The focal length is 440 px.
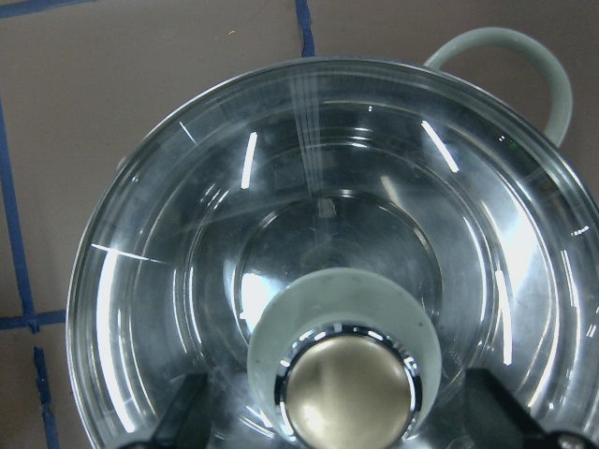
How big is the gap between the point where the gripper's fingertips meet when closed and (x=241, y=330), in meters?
0.137

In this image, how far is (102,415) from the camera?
19.7cm

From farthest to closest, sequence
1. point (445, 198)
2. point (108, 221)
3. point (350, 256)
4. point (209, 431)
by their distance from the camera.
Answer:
point (350, 256) → point (445, 198) → point (108, 221) → point (209, 431)

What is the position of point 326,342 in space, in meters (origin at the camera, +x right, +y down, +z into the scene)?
(0.007, 0.035, 0.129)

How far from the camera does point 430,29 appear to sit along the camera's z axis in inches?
12.32

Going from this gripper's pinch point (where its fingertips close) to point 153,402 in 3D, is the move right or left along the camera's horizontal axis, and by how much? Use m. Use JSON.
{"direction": "left", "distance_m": 0.084}

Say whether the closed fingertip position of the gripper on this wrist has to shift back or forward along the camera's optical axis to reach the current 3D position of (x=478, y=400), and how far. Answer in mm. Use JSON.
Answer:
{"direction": "back", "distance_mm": 26}

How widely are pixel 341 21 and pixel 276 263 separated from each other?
0.181m

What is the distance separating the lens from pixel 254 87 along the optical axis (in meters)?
0.192

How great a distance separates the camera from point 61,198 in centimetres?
33.3

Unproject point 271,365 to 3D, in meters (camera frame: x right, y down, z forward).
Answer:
(-0.010, 0.046, 0.142)

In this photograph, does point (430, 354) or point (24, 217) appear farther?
point (24, 217)

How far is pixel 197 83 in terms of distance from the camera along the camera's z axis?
32.3 cm

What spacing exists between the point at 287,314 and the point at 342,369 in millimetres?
32

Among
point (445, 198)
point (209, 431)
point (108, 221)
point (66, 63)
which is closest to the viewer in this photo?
point (209, 431)

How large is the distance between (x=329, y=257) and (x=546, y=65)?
0.159 meters

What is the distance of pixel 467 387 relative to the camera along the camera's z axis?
0.143m

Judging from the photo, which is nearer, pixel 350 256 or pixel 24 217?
pixel 350 256

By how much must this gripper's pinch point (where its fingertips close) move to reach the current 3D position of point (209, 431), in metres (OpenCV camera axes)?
(-0.043, 0.012, -0.014)

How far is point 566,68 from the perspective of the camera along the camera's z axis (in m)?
0.309

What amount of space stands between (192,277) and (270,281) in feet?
0.170

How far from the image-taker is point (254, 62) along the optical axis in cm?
32.0

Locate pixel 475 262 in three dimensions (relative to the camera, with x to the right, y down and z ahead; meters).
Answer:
(0.102, 0.022, 0.254)

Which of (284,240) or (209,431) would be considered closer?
(209,431)

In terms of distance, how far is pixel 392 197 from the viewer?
0.270 meters

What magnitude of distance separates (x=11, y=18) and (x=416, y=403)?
1.270 feet

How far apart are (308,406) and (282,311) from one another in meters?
0.036
